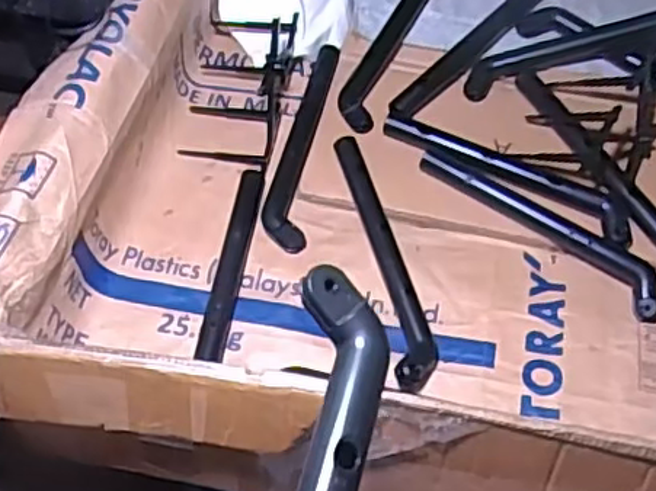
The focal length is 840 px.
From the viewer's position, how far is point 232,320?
2.319 ft

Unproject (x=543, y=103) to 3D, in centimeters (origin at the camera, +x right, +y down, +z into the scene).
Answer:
(20.8, -13.7, 81.7)

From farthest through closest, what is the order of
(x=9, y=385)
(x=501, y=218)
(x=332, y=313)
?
(x=501, y=218), (x=9, y=385), (x=332, y=313)

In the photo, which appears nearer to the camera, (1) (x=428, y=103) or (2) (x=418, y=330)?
(2) (x=418, y=330)

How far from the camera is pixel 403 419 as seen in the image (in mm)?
544

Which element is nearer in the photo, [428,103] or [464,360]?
[464,360]

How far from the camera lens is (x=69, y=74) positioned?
2.249 ft

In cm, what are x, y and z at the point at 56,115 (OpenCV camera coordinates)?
(-21.7, -10.4, 65.9)

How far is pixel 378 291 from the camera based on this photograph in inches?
28.82

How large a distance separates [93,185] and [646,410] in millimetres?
477

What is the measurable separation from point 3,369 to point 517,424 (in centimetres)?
34.0

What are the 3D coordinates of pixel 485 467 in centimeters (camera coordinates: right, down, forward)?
(10.5, 14.9, 56.4)

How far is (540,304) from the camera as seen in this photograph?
0.732 meters

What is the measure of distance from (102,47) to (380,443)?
39.8 cm

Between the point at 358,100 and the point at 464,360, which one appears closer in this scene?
the point at 464,360

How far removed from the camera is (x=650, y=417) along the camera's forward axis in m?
0.665

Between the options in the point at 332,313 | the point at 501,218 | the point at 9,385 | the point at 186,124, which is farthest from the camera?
the point at 186,124

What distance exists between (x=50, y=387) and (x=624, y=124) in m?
0.550

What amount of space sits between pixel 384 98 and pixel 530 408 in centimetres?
32.7

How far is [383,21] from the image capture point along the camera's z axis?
84.8 cm

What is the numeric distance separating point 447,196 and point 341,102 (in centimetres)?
14.3

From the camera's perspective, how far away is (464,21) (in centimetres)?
85.5

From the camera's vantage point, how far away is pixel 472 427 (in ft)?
1.765
